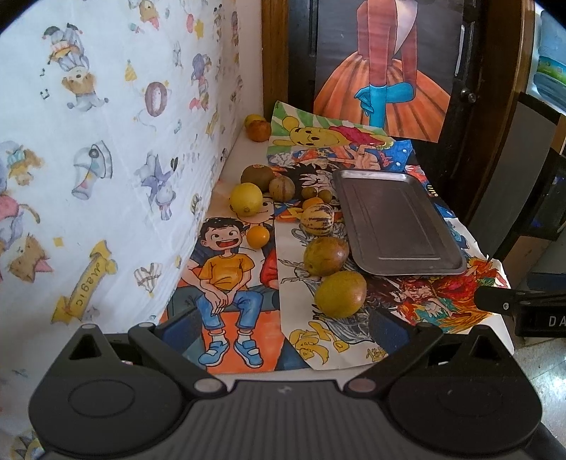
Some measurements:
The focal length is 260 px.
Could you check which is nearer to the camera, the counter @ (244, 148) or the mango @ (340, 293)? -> the mango
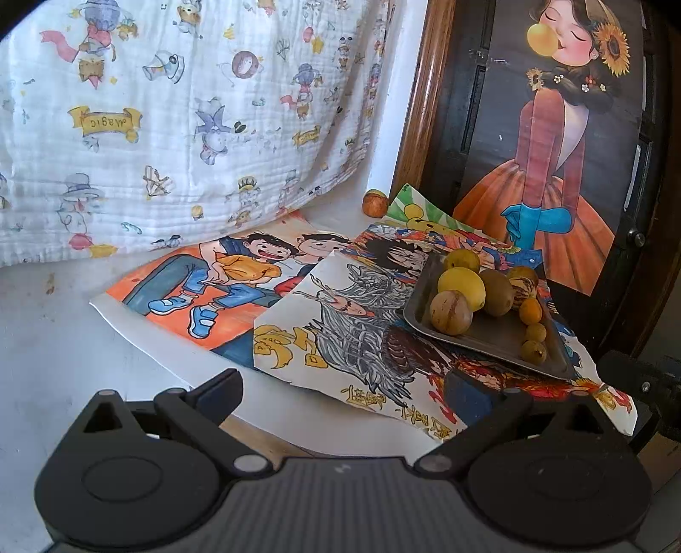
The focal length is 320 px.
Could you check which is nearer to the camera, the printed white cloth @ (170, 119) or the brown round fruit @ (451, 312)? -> the printed white cloth
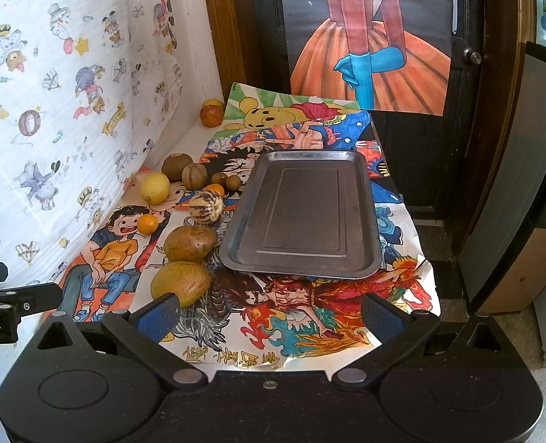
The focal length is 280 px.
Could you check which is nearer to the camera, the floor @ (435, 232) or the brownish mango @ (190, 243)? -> the brownish mango
